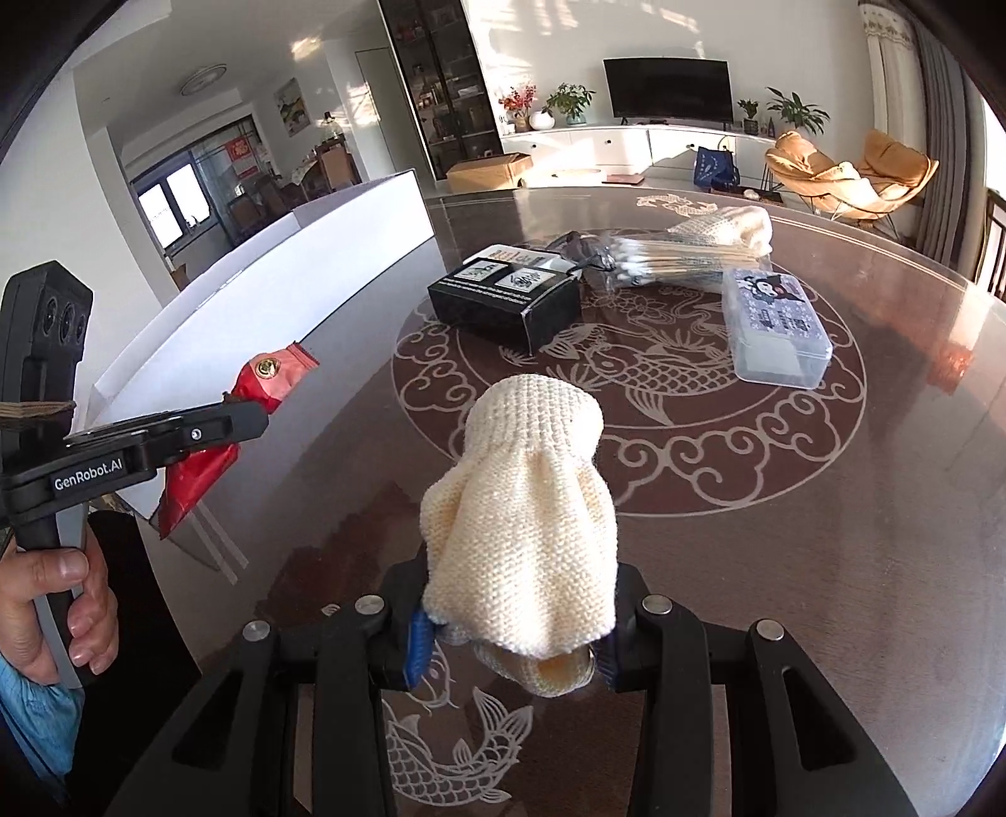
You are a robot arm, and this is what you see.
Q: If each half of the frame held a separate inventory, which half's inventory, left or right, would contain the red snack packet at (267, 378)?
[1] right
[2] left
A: [2]
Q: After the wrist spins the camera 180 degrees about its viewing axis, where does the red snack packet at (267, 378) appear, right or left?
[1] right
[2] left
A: [1]
